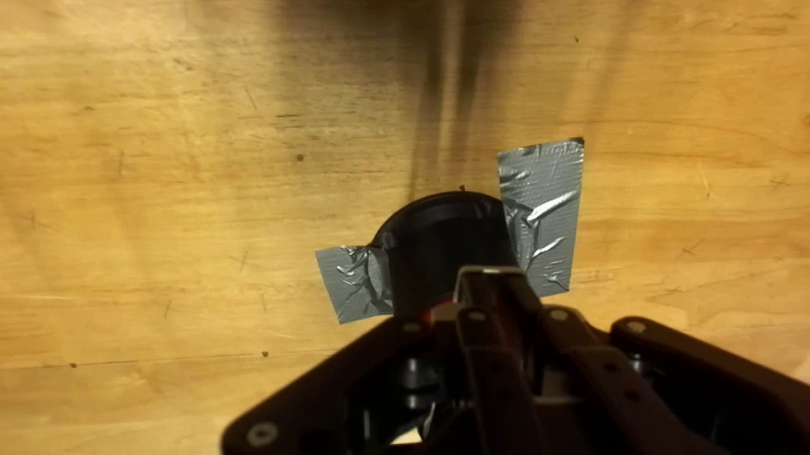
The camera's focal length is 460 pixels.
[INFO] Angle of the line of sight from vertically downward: 38 deg
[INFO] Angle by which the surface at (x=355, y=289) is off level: 3 deg
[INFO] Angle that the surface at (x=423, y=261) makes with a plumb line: 4 deg
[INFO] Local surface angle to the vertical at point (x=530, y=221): 83 deg
